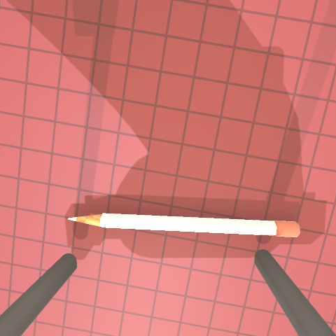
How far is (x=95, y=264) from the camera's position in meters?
0.129

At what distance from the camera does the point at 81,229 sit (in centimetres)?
12.7

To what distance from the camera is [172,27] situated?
0.358ft

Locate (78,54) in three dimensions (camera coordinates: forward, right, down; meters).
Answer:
(0.115, -0.046, -0.059)

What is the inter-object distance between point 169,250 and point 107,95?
93mm

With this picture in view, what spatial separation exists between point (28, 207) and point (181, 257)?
0.305 ft

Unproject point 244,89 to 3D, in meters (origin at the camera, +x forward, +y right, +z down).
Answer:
(0.110, 0.040, -0.041)

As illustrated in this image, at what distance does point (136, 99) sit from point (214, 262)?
0.333ft

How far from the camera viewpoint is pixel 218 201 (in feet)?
0.388

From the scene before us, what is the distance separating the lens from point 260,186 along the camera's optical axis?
0.378ft

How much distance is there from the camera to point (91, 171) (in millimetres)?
122

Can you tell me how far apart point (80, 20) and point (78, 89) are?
0.035 m

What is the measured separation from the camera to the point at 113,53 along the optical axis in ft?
0.372

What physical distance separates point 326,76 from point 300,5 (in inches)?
1.45

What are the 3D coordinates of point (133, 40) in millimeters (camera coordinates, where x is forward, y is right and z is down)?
(112, -18, -66)

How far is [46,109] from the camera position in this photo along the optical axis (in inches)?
4.72

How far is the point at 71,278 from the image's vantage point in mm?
131
